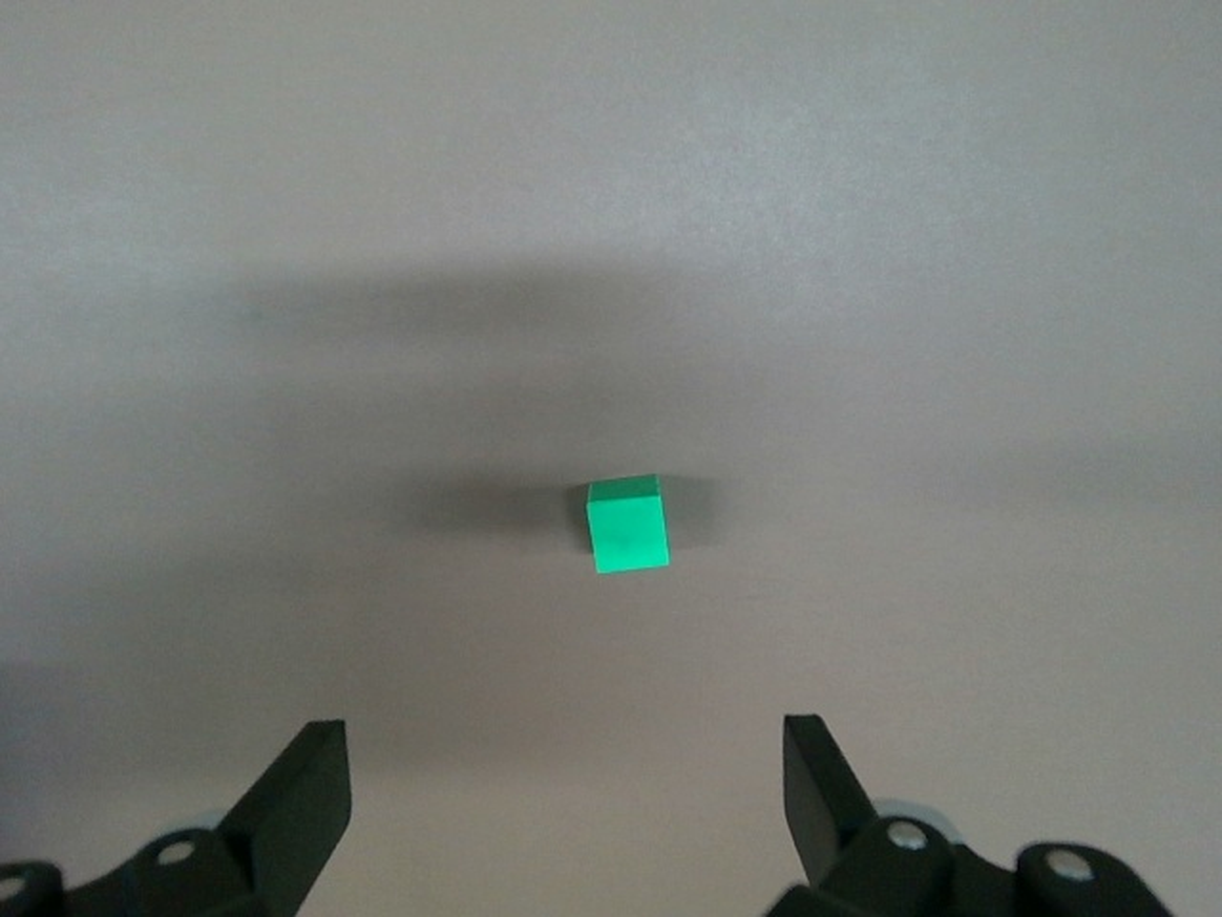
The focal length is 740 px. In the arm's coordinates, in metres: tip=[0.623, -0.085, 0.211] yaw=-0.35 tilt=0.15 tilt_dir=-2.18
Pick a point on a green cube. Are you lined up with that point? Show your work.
Green cube: at (629, 526)
Going straight down, the gripper lands at: (606, 465)
Gap right in the picture ~ 0.012 m
Gap up in the picture ~ -0.020 m
Picture right, in the arm's axes = (cos(yaw), sin(yaw)) = (cos(-0.35), sin(-0.35)) = (0.939, -0.343)
Picture up, in the arm's axes = (-sin(yaw), cos(yaw)) = (0.343, 0.939)
Move = gap right * picture right + gap up * picture up = 0.012 * (0.939, -0.343) + (-0.020) * (0.343, 0.939) = (0.004, -0.023) m
Goal = tip + move = (0.623, -0.085) + (0.004, -0.023) = (0.627, -0.108) m
Length of the move = sqrt(0.004**2 + (-0.023)**2) = 0.023 m
Lined up (within 0.02 m)? 0.023 >= 0.02, so no
